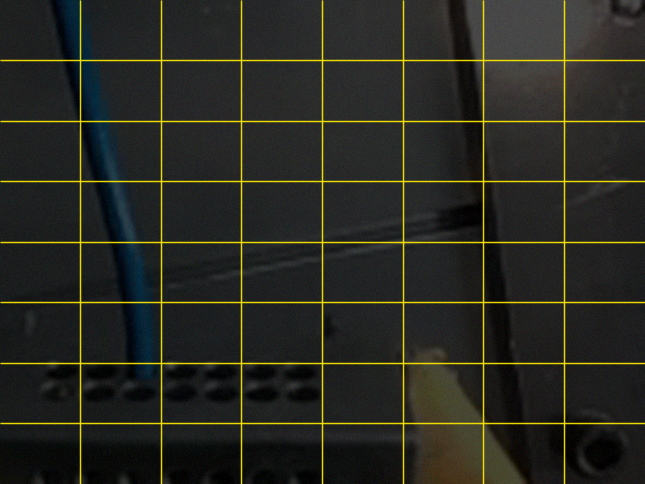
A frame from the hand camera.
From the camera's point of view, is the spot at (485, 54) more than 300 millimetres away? No
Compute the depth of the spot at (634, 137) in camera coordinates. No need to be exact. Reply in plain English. Around 216 millimetres.
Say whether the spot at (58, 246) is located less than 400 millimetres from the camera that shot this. Yes
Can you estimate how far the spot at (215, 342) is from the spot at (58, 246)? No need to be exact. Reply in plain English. ~30 millimetres
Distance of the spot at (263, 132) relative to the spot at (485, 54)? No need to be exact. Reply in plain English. 37 millimetres or so.
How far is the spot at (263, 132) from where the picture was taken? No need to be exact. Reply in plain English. Its depth is about 210 millimetres.
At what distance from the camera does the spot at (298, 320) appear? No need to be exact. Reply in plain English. It's roughly 216 millimetres from the lens.
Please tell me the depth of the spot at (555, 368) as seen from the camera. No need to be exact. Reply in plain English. Estimated at 221 millimetres.
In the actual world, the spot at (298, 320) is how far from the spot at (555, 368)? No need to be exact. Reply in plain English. Looks like 43 millimetres.
